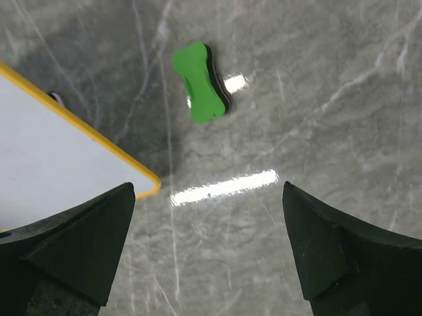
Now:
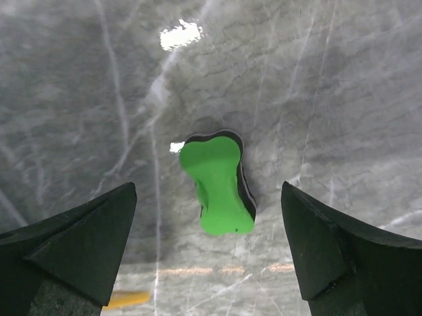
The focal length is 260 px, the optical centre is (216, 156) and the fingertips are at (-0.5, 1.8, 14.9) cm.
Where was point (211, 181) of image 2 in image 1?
[192, 76]
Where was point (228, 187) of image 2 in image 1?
[203, 77]
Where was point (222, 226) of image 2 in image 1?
[204, 114]
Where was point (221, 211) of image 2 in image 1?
[202, 100]
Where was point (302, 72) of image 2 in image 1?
out of view
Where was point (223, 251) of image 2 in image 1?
[216, 153]
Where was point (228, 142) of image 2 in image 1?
[198, 44]
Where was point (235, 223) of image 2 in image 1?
[212, 109]
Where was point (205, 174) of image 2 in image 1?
[188, 71]
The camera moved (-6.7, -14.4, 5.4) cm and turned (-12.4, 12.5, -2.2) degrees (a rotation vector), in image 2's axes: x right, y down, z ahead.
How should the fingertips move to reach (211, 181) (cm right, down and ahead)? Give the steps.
Match in image 1: (192, 76)
Lens distortion: small
Corrected for the turn = (192, 76) rotated by (12.4, -12.5, 2.2) degrees = (132, 1)
Parallax in y = 1 − 181 = -180 px
Pixels from centre = 1 − 156 = -155 px
Depth = (focal length × move down − pixels from centre × move ahead) ÷ parallax = (260 × (-14.4) − (-155) × 5.4) ÷ (-180) = (-3744 − (-837)) ÷ (-180) = -2907 ÷ (-180) = 16.1 cm
Right of the camera = (x − centre x) × depth ÷ focal length = (211 − 216) × 16.1 ÷ 260 = -0.3 cm
Down from the camera = (y − centre y) × depth ÷ focal length = (181 − 156) × 16.1 ÷ 260 = 1.5 cm
Offset = (right, down, depth) − fingertips = (-0.3, 1.5, 16.1) − (-0.5, 1.8, 14.9) = (0.2, -0.3, 1.2) cm
Would closing now pinch that exact spot? maybe
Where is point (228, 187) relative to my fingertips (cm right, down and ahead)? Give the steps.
Match in image 1: (203, 77)
Lens distortion: small
Corrected for the turn = (203, 77) rotated by (12.4, -12.5, 2.2) degrees = (145, 4)
Parallax in y = 4 − 187 = -183 px
Pixels from centre = 4 − 156 = -152 px
Depth = (focal length × move down − pixels from centre × move ahead) ÷ parallax = (260 × (-14.4) − (-152) × 5.4) ÷ (-183) = (-3744 − (-820.8)) ÷ (-183) = -2923.2 ÷ (-183) = 16.0 cm
Right of the camera = (x − centre x) × depth ÷ focal length = (228 − 216) × 16.0 ÷ 260 = 0.7 cm
Down from the camera = (y − centre y) × depth ÷ focal length = (187 − 156) × 16.0 ÷ 260 = 1.9 cm
Offset = (right, down, depth) − fingertips = (0.7, 1.9, 16.0) − (-0.5, 1.8, 14.9) = (1.2, 0.1, 1.1) cm
Would closing now pinch that exact spot? maybe
